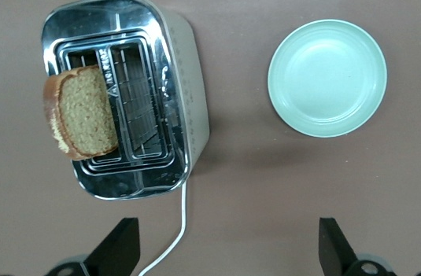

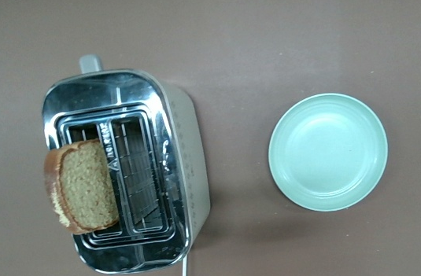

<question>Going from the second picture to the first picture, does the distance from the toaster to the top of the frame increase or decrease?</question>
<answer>Decrease</answer>
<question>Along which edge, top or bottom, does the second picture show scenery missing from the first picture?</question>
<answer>Top</answer>
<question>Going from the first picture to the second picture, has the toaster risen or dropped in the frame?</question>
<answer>Dropped</answer>
